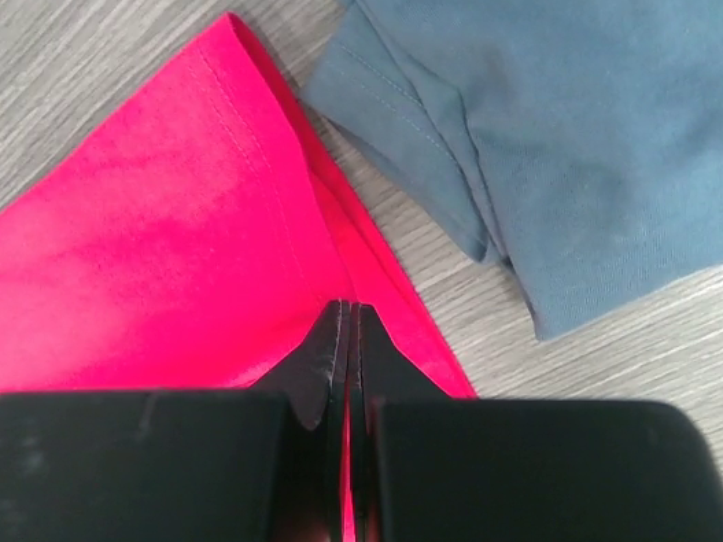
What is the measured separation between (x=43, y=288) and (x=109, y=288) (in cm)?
3.0

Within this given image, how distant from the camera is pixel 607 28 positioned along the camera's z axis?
13.1 centimetres

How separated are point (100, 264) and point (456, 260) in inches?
5.29

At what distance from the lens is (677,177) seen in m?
0.140

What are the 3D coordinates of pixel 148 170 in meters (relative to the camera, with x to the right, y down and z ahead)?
(-0.074, -0.035, 0.186)

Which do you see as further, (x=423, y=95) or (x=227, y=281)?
(x=227, y=281)

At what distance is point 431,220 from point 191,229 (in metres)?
0.086

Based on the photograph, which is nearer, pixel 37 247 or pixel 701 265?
pixel 701 265

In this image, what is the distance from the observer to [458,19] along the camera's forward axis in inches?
5.60

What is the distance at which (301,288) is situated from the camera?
19.2 cm

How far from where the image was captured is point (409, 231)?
7.58 inches

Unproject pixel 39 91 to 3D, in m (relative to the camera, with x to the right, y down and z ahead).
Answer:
(-0.123, -0.068, 0.200)

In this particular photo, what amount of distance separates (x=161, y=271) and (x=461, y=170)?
0.383ft

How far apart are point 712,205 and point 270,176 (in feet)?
0.427

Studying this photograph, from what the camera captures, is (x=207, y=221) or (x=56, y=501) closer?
(x=56, y=501)

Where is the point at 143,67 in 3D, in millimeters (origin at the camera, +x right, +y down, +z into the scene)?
(-78, -73, 188)

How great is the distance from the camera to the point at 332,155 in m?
0.188

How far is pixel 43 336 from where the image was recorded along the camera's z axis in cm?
22.5

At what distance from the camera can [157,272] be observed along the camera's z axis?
0.661ft

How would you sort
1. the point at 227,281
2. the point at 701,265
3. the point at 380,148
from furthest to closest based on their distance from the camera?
the point at 227,281 > the point at 380,148 > the point at 701,265

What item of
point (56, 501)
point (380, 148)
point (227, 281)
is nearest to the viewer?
point (56, 501)

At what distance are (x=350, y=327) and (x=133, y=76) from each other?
0.134 metres

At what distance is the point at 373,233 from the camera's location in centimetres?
19.1
